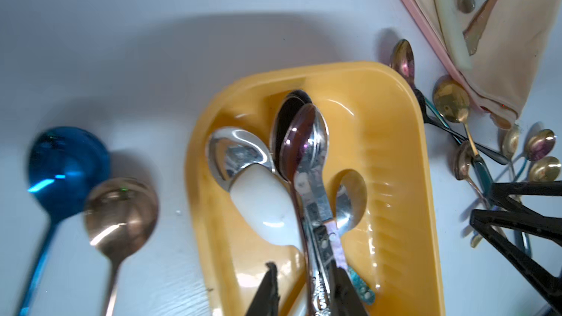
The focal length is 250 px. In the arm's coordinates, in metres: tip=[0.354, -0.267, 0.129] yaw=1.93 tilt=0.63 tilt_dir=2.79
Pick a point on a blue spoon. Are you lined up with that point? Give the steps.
Blue spoon: at (68, 166)
Going straight down, the gripper lands at: (247, 211)
Offset right in the picture ~ -0.098 m
Offset up in the picture ~ 0.036 m
Picture right, in the arm's axes = (cos(yaw), sin(yaw)) = (cos(1.93), sin(1.93)) = (-0.352, 0.936)
Picture up, in the arm's axes = (-sin(yaw), cos(yaw)) = (-0.936, -0.352)
Move = offset right * picture right + offset up * picture up = -0.098 * (-0.352, 0.936) + 0.036 * (-0.936, -0.352) = (0.001, -0.104) m
New position = tip + move = (0.354, -0.267) + (0.001, -0.104) = (0.355, -0.371) m
Distance to move = sqrt(0.001**2 + (-0.104)**2) = 0.104 m
Lined up (within 0.02 m)? 0.104 >= 0.02, so no
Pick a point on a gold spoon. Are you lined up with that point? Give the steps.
Gold spoon: at (452, 100)
Going straight down, the gripper lands at: (247, 211)
Offset right in the picture ~ 0.233 m
Offset up in the picture ~ 0.088 m
Picture right, in the arm's axes = (cos(yaw), sin(yaw)) = (cos(1.93), sin(1.93)) = (-0.352, 0.936)
Picture up, in the arm's axes = (-sin(yaw), cos(yaw)) = (-0.936, -0.352)
Move = offset right * picture right + offset up * picture up = 0.233 * (-0.352, 0.936) + 0.088 * (-0.936, -0.352) = (-0.164, 0.187) m
New position = tip + move = (0.354, -0.267) + (-0.164, 0.187) = (0.190, -0.080) m
Distance to move = sqrt((-0.164)**2 + 0.187**2) = 0.249 m
Lined up (within 0.02 m)? 0.249 >= 0.02, so no
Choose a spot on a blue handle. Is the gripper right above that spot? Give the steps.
Blue handle: at (35, 274)
Going straight down, the gripper lands at: (247, 211)
Offset right in the picture ~ -0.120 m
Offset up in the picture ~ -0.027 m
Picture right, in the arm's axes = (cos(yaw), sin(yaw)) = (cos(1.93), sin(1.93)) = (-0.352, 0.936)
Picture up, in the arm's axes = (-sin(yaw), cos(yaw)) = (-0.936, -0.352)
Move = offset right * picture right + offset up * picture up = -0.120 * (-0.352, 0.936) + (-0.027) * (-0.936, -0.352) = (0.068, -0.103) m
New position = tip + move = (0.354, -0.267) + (0.068, -0.103) = (0.422, -0.370) m
Distance to move = sqrt(0.068**2 + (-0.103)**2) = 0.123 m
Lined up (within 0.02 m)? 0.123 >= 0.02, so no
